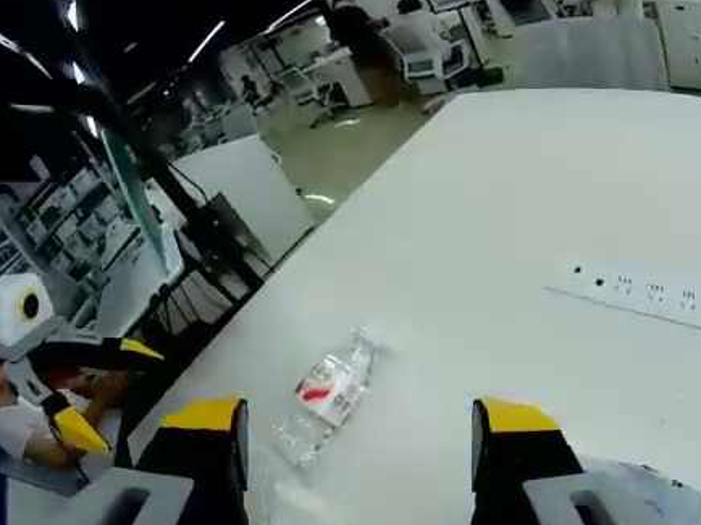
Question: How far does the bottle at [328, 396] lie from the point of view of this shot?
A. 90 mm
B. 210 mm
C. 137 mm
D. 321 mm
Answer: D. 321 mm

Question: Check which of pixel [425, 243] and pixel [291, 118] is farther from the camera.
A. pixel [291, 118]
B. pixel [425, 243]
Answer: A. pixel [291, 118]

Question: How much more distant from the viewpoint is pixel [440, 7] than pixel [113, 285]?
A. 1916 mm
B. 3933 mm
Answer: A. 1916 mm

Question: is pixel [461, 333] closer than 700 mm to the camera
A. No
B. Yes
Answer: B. Yes

Question: Estimate the distance from the camera to pixel [617, 60].
A. 561 mm
B. 333 mm
Answer: A. 561 mm

